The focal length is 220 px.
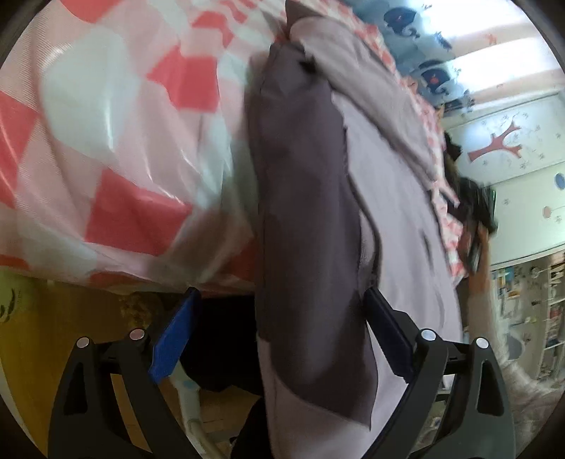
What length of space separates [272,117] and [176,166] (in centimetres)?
7.2

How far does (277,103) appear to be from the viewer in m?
0.138

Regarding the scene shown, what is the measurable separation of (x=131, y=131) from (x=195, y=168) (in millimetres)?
43

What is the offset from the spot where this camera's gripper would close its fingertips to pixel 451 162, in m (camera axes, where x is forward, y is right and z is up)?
(0.983, 1.190, 0.508)

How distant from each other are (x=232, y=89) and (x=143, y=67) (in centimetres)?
7.6

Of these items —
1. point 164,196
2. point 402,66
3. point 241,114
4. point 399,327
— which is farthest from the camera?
point 402,66

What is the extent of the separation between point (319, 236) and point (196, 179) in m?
0.074

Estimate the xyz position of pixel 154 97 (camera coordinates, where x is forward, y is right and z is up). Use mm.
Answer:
(94, -74, 78)

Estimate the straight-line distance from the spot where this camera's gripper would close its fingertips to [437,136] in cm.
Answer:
142.0

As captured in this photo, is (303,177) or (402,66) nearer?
(303,177)

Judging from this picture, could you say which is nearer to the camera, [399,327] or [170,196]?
[399,327]

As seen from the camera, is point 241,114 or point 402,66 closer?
point 241,114

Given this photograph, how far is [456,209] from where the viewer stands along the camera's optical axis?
0.434 metres

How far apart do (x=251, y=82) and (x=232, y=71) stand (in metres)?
0.021

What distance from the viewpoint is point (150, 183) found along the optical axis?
10.0 centimetres

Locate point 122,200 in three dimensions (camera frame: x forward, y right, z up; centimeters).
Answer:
(9.2, -8.3, 1.6)

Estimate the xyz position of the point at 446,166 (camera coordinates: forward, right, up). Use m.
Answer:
(0.993, 1.005, 0.386)

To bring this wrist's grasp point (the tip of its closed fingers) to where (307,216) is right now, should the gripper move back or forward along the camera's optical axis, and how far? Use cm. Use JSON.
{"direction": "back", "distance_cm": 2.4}

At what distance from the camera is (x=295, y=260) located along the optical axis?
0.099 meters

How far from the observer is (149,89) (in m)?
0.090

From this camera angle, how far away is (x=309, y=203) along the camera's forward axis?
4.29 inches

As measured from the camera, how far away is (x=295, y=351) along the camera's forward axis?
87mm

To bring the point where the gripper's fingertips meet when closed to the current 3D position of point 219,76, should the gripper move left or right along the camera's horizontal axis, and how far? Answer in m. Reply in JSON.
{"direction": "left", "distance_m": 0.049}

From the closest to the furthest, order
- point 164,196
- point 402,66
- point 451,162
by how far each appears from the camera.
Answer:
point 164,196
point 402,66
point 451,162

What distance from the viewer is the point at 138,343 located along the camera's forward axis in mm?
64

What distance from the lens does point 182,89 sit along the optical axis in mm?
109

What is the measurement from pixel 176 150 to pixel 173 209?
0.108 ft
